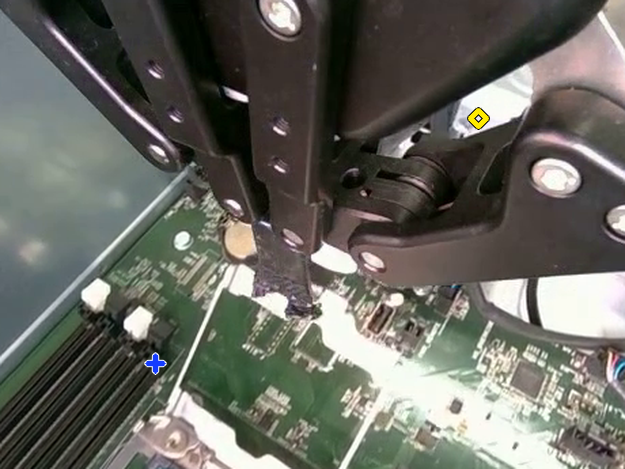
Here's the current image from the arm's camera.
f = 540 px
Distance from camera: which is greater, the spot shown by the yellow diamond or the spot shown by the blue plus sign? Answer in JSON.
{"estimate": "spot shown by the blue plus sign"}
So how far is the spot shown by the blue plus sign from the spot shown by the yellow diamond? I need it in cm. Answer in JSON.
{"estimate_cm": 13.8}
